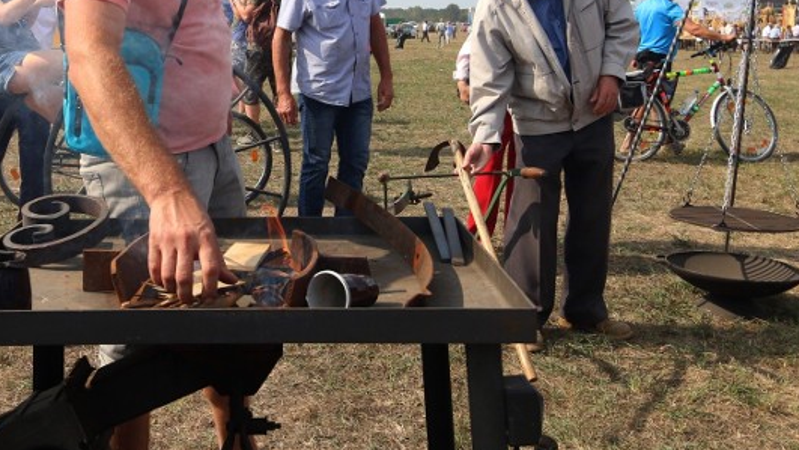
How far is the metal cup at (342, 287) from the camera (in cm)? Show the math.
Edges: (306, 290), (379, 290)
Physical span ≈ 14.0 cm
Apparent span = 379 - 306 = 73 px
Focal length ≈ 930 px
Depth = focal length × physical span / apparent span = 930 × 14.0 / 73 = 178.4 cm
